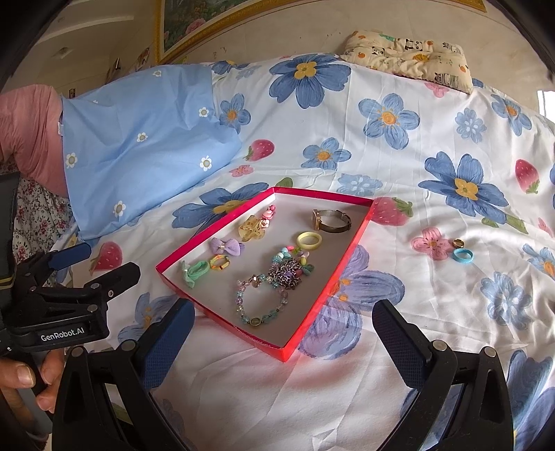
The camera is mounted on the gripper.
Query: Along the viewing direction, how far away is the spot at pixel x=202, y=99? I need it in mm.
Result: approx. 719 millimeters
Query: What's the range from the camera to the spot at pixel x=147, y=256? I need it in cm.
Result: approx. 35.1 centimeters
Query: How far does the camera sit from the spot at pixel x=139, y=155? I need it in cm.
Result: approx. 55.8 centimeters
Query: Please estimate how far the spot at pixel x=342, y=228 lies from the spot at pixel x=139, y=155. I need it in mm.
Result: approx. 670 millimeters
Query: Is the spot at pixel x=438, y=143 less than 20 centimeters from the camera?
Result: no
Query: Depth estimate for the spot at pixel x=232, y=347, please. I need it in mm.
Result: approx. 177 millimeters
